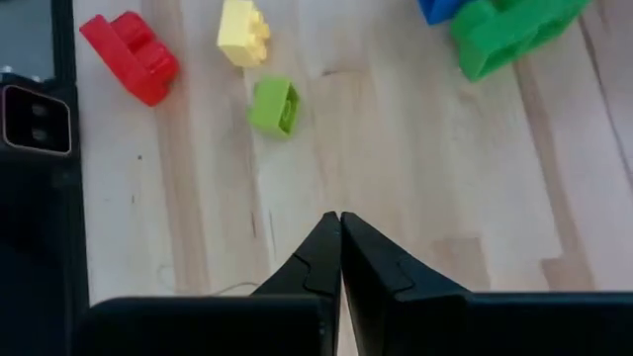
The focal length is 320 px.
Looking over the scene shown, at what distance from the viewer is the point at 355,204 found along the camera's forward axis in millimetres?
211

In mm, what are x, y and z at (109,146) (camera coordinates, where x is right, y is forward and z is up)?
(-159, 247, 23)

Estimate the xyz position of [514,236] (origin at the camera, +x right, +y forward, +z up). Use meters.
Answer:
(0.120, 0.193, -0.037)

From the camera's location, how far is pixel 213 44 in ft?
0.80

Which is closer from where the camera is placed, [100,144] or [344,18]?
[344,18]

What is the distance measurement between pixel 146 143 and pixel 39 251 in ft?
0.39

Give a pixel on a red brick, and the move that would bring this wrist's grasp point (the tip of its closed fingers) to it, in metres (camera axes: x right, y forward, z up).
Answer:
[130, 56], offset (-0.136, 0.107, 0.099)

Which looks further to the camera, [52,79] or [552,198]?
[52,79]

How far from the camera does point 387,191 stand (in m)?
0.21

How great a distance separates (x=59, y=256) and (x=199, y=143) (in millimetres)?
138

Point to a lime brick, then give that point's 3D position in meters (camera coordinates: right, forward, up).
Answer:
[274,105], at (-0.025, 0.195, 0.043)

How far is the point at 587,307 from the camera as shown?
3.5cm

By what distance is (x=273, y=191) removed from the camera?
0.22 meters

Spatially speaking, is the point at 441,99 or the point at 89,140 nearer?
the point at 441,99

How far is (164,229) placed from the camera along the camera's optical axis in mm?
231

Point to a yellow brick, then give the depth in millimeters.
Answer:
(243, 31), 205 millimeters

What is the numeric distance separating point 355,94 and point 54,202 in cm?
24.3

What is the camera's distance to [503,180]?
198 millimetres

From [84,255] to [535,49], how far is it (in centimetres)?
34.5

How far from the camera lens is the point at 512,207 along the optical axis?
195 mm
